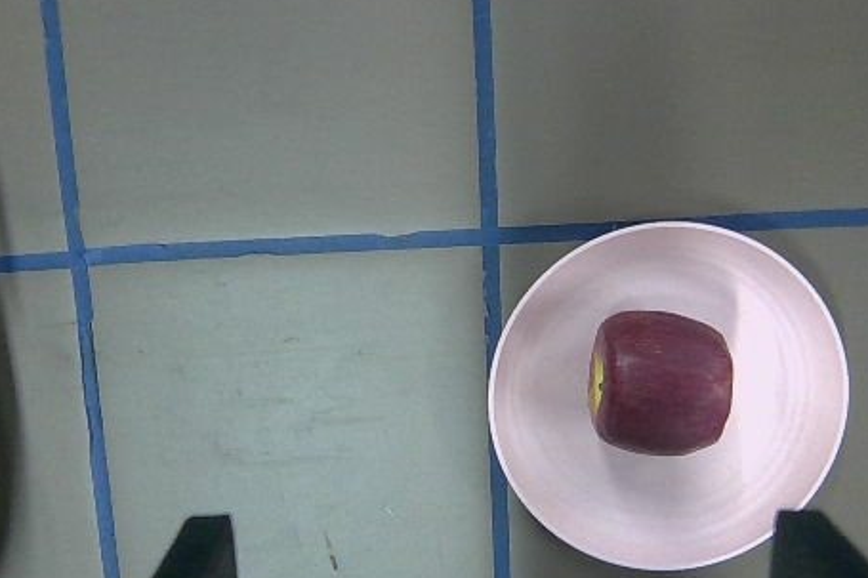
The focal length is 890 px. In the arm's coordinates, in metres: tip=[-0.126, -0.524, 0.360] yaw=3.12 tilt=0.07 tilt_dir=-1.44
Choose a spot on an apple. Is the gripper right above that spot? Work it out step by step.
Apple: at (664, 382)
Where the gripper would land: (478, 302)
Offset right in the image ≈ 0.090 m
Offset up in the image ≈ -0.030 m
Image right, in the arm's axes = (cos(yaw), sin(yaw)) = (cos(3.12), sin(3.12)) = (-1.000, 0.022)
Image up, in the arm's axes = (-sin(yaw), cos(yaw)) = (-0.022, -1.000)
Move = offset right × image right + offset up × image up = 0.090 × (-1.000, 0.022) + (-0.030) × (-0.022, -1.000) = (-0.089, 0.032) m
Goal = tip + move = (-0.126, -0.524) + (-0.089, 0.032) = (-0.215, -0.492) m
Length of the move = √((-0.089)² + 0.032²) = 0.095 m
Lined up (within 0.02 m)? 0.095 ≥ 0.02, so no
